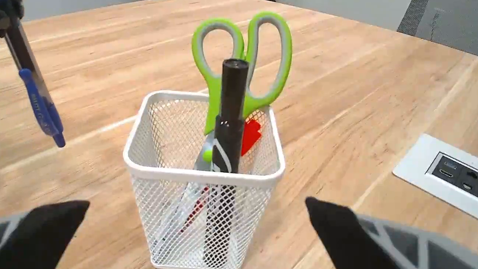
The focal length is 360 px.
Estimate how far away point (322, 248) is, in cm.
29.0
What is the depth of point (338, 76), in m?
0.59
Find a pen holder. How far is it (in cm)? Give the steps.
Pixel: (198, 220)
Endpoints: (130, 176), (273, 188)
Span in the image = √((273 - 130)² + (188 - 176)²) = 144 px
Real span ≈ 8.3 cm
Distance = focal length × real span / span in the image = 360 × 8.3 / 144 = 20.8 cm
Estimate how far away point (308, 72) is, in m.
0.60
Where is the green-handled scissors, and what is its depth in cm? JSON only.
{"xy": [283, 73], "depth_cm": 26.3}
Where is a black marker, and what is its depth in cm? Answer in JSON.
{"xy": [228, 131], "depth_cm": 21.2}
